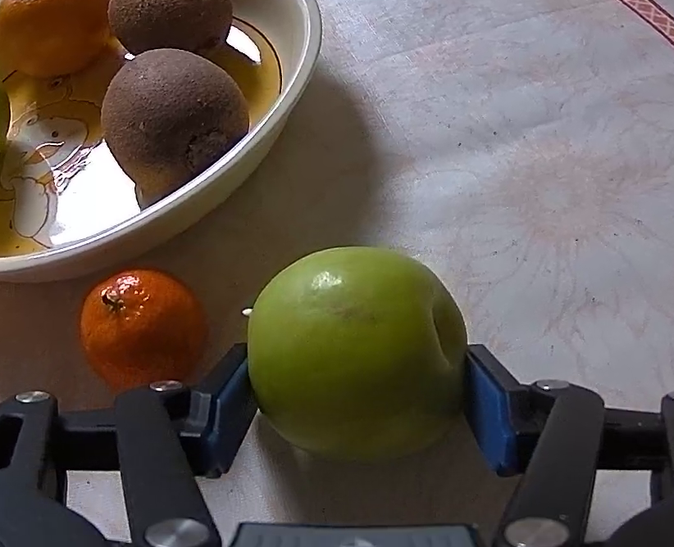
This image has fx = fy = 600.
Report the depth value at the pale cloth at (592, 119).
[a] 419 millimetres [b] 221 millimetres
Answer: b
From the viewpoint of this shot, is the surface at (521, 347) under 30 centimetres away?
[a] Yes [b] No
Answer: a
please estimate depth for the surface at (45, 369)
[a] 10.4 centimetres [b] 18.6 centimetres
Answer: b
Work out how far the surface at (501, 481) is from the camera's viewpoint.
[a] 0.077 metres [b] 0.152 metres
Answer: b
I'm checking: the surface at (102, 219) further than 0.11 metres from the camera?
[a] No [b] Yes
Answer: b
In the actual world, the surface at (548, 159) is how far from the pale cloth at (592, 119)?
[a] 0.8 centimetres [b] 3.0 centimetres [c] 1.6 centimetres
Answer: b
